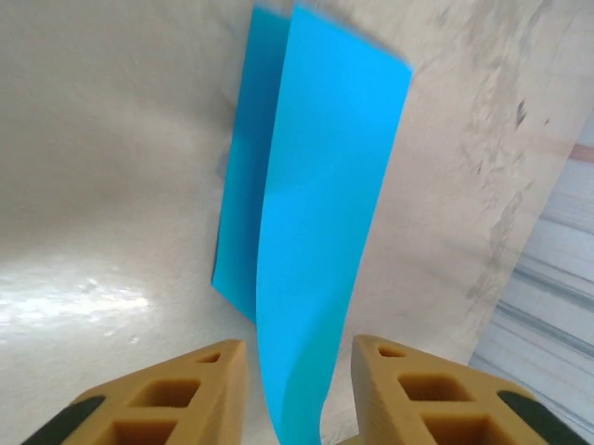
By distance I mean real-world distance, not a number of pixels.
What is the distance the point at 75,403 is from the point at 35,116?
0.065 metres

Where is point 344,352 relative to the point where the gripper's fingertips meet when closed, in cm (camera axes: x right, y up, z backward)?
(3.6, -6.0, -16.3)

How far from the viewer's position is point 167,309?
5.22 inches

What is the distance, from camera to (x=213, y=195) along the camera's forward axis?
0.418 ft

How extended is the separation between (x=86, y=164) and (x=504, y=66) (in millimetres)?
281

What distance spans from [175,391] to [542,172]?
1.791 feet

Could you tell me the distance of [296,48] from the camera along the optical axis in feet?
0.389

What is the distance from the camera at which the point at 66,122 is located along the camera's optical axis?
3.50 inches

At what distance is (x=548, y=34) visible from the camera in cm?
29.7

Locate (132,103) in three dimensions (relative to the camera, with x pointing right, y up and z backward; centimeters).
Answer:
(-4.4, 3.2, -9.8)

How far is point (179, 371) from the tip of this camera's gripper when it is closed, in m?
0.032

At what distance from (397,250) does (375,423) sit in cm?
19.3

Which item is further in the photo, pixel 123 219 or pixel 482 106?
pixel 482 106

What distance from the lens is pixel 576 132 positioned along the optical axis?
0.531 m

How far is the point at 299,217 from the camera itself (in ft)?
0.499

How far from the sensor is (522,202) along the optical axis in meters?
0.461

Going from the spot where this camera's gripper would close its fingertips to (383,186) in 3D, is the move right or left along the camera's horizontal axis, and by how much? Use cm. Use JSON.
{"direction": "right", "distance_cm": 5.1}

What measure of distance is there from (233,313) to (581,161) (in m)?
0.662

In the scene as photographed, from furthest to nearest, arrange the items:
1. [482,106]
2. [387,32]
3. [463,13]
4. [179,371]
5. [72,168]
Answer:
1. [482,106]
2. [463,13]
3. [387,32]
4. [72,168]
5. [179,371]

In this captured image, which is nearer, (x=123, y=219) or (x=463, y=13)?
(x=123, y=219)

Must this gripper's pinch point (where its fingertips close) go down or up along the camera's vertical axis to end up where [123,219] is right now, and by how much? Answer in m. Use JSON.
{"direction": "up", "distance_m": 0.035}

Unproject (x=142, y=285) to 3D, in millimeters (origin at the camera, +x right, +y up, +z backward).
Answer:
(-51, -22, -122)

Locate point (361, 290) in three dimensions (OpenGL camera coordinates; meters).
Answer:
(0.044, -0.046, -0.236)

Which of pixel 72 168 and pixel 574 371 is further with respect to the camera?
pixel 574 371

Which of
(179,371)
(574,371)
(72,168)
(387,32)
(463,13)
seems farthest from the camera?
(574,371)

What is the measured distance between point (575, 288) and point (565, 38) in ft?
1.417

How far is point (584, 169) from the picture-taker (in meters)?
0.576
